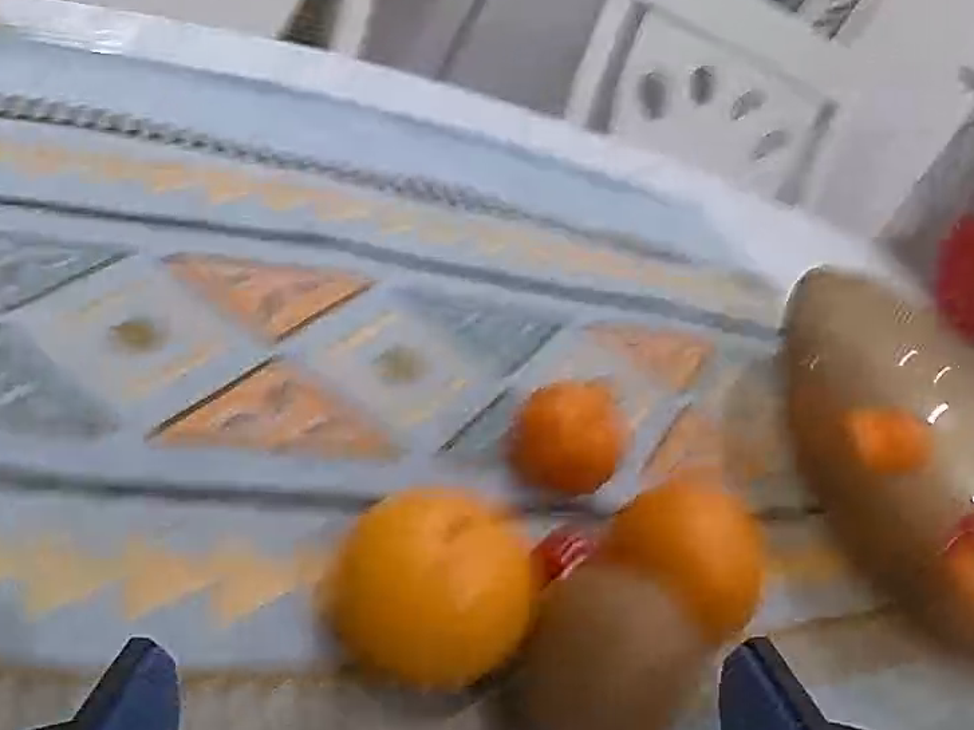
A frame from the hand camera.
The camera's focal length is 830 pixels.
For my lab report, what is the width of the orange located at x=432, y=588? [cm] Number only.
5.5
From where this photo was taken, how far away is the kiwi located at x=611, y=666? [cm] Number only.
20.7
What's the camera depth reading for the orange located at x=432, y=588? [cm] Number only.
20.7
